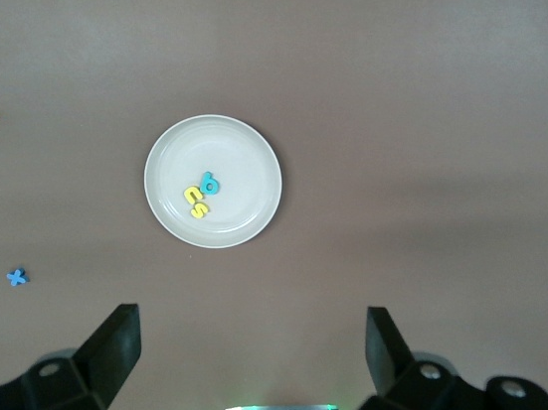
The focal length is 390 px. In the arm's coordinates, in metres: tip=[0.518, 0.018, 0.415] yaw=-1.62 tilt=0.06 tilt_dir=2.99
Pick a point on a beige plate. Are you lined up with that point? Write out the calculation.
Beige plate: pixel (250, 149)
Going straight down, the gripper lands at: (273, 167)
Offset right in the picture ≈ -0.033 m
Offset up in the picture ≈ 0.025 m
Picture right, in the arm's axes = (cos(yaw), sin(yaw)) = (cos(-1.62), sin(-1.62)) = (-0.049, -0.999)
Picture up, in the arm's axes = (-sin(yaw), cos(yaw)) = (0.999, -0.049)
Move = offset right * picture right + offset up * picture up = -0.033 * (-0.049, -0.999) + 0.025 * (0.999, -0.049) = (0.027, 0.032) m
Goal = tip + move = (0.518, 0.018) + (0.027, 0.032) = (0.545, 0.050) m
Distance to move = sqrt(0.027^2 + 0.032^2) = 0.042 m
Lined up (within 0.02 m)? 0.042 >= 0.02, so no
